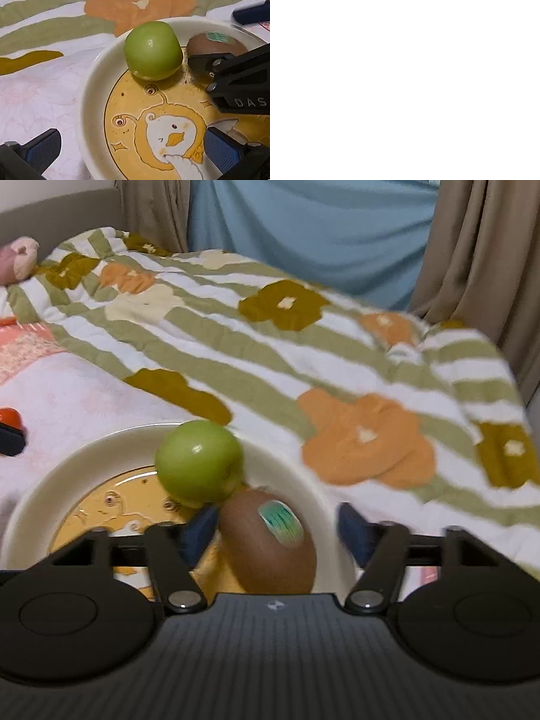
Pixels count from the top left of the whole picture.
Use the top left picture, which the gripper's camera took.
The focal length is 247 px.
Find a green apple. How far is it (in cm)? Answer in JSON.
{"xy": [153, 51], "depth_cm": 20.2}
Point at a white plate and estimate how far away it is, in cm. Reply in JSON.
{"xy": [93, 90], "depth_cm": 20.9}
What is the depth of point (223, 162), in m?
0.118
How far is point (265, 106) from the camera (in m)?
0.116
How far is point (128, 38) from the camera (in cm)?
21.4
